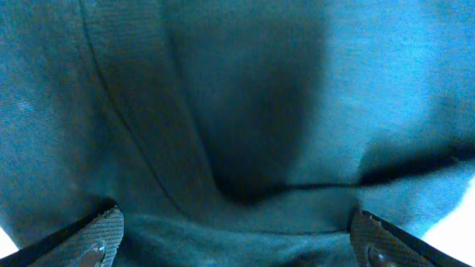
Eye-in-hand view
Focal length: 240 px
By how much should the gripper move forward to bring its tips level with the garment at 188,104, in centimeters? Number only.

1.3

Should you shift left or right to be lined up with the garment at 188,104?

left

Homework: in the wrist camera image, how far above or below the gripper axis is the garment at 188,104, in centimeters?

up 4.3

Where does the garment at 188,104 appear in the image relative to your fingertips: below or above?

above

